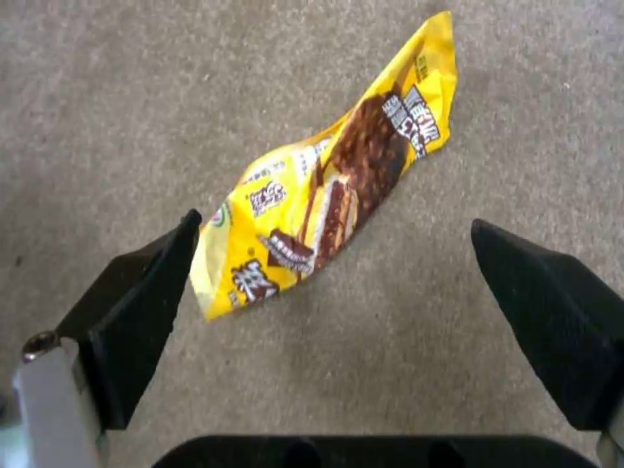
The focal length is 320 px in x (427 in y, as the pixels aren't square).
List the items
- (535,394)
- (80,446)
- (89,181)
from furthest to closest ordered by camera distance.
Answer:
(89,181)
(535,394)
(80,446)

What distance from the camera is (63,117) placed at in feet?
0.789

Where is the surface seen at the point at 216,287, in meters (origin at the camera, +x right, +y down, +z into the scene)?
(-0.053, 0.022, 0.173)

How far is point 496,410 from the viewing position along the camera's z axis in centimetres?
18.9

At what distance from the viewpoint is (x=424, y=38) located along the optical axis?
187 mm

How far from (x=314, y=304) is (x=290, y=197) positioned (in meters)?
0.054

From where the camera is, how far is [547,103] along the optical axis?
23.6 cm

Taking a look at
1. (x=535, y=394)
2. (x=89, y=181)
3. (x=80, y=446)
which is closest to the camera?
(x=80, y=446)

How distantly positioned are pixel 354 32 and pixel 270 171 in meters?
0.119

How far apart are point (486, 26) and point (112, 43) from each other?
11.97 inches

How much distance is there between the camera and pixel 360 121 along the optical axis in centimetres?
19.8

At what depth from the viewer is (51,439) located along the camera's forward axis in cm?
5.4

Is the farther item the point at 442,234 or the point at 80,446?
the point at 442,234

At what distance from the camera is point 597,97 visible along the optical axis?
0.237m

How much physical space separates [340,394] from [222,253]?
95 millimetres

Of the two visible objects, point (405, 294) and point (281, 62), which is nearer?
point (405, 294)

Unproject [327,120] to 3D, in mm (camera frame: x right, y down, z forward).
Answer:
(11, -63, 236)

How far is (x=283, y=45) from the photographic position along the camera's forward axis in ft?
0.830

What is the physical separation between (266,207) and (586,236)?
216 millimetres

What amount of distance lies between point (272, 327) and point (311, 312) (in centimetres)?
2.6

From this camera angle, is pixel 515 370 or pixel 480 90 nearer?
pixel 515 370

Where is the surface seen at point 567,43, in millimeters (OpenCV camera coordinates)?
(201, -113, 248)

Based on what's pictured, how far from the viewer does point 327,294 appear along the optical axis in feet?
0.675
